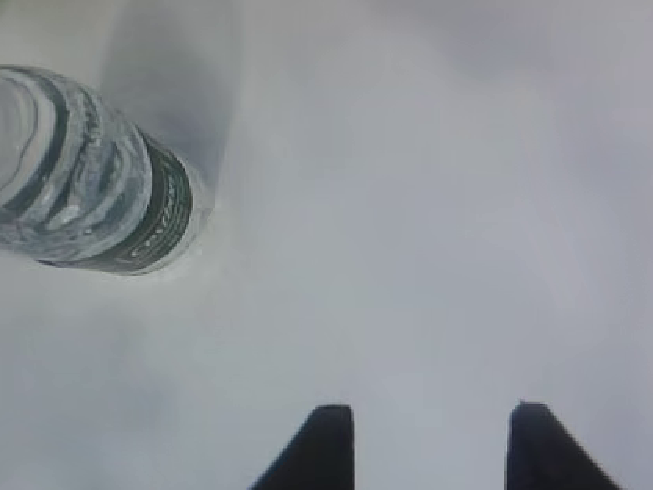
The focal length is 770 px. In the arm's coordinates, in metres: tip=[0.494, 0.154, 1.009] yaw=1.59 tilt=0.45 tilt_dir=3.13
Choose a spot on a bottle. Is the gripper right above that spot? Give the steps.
Bottle: at (36, 166)
Where the gripper would land: (413, 366)
Offset right in the picture ≈ -0.111 m
Offset up in the picture ≈ 0.065 m
Picture right, in the arm's axes = (cos(yaw), sin(yaw)) = (cos(1.59), sin(1.59)) = (-0.019, 1.000)
Picture up, in the arm's axes = (-sin(yaw), cos(yaw)) = (-1.000, -0.019)
Move = offset right × picture right + offset up × picture up = -0.111 × (-0.019, 1.000) + 0.065 × (-1.000, -0.019) = (-0.063, -0.112) m
New position = tip + move = (0.494, 0.154) + (-0.063, -0.112) = (0.431, 0.042) m
Length of the move = √((-0.063)² + (-0.112)²) = 0.129 m
Lined up (within 0.02 m)? 0.129 ≥ 0.02, so no
